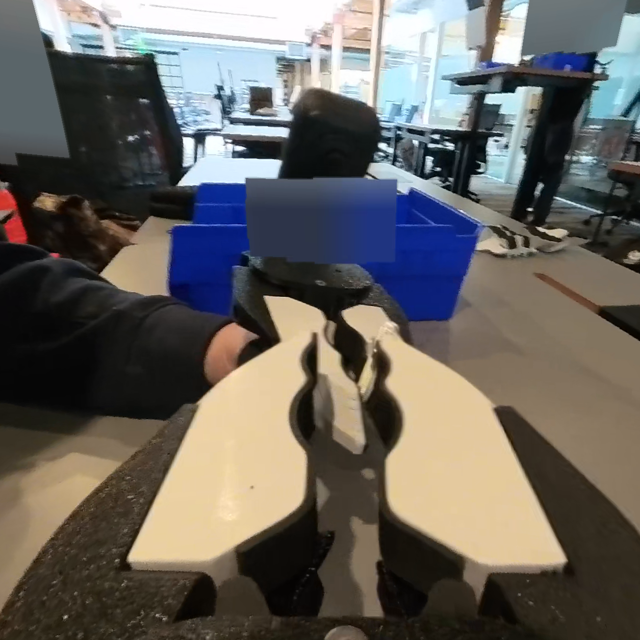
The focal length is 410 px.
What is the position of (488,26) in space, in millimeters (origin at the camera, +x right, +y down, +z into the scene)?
(1820, -3064, 4699)

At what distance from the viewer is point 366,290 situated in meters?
0.24

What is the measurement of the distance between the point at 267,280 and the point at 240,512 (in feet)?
0.54

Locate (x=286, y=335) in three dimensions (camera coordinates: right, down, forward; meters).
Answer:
(-0.014, 0.008, 0.184)

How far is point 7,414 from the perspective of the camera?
292 mm

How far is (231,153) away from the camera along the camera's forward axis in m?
3.29

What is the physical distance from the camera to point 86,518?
0.07 metres

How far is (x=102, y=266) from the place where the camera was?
114.9 centimetres

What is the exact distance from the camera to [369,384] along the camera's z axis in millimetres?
158

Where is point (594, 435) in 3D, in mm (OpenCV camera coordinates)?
(200, 85, 276)

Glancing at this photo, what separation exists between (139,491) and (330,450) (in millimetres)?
202

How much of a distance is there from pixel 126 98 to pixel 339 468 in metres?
1.51

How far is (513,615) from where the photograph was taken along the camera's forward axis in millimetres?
50

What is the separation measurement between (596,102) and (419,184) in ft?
17.00

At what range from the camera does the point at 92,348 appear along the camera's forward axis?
288 millimetres

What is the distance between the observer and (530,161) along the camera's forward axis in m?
3.28
